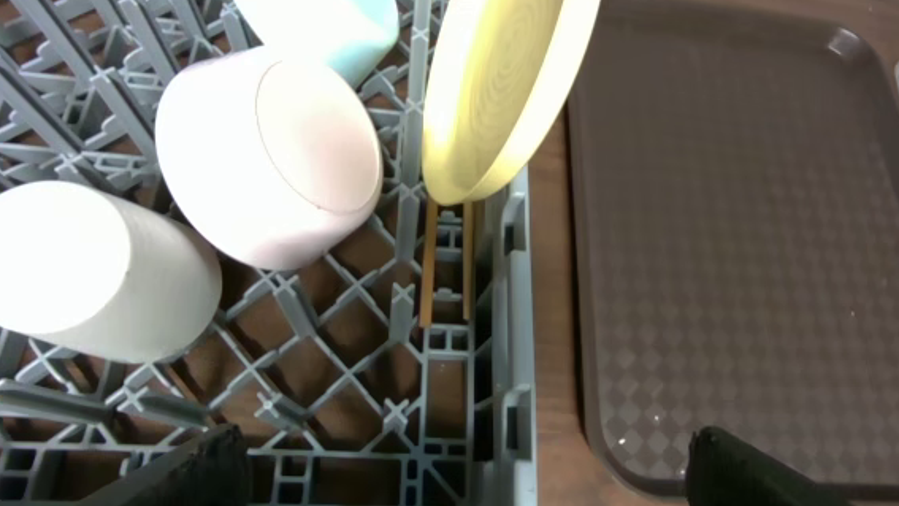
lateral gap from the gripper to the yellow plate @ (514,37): right: 0.029m
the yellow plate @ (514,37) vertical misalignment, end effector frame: up: 0.065m
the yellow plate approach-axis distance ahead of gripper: 0.254m
